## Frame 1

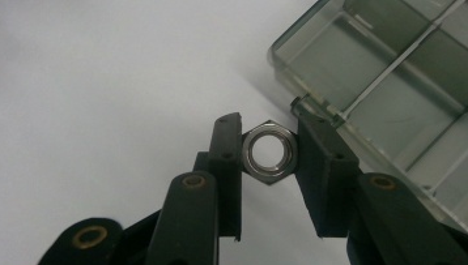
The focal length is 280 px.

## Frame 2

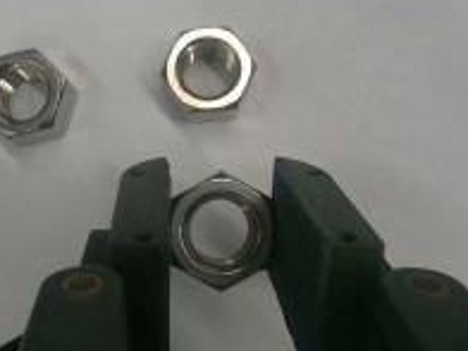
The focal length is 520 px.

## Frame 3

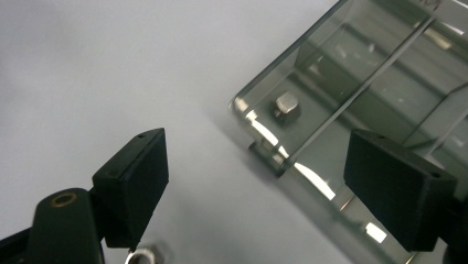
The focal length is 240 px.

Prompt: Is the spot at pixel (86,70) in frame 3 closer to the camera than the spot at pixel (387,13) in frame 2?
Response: No

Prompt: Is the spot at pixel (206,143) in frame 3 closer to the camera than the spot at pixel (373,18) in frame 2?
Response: No

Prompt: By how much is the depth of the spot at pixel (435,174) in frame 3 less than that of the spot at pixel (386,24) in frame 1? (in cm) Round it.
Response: 9 cm

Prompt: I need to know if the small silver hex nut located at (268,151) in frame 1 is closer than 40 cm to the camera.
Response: Yes

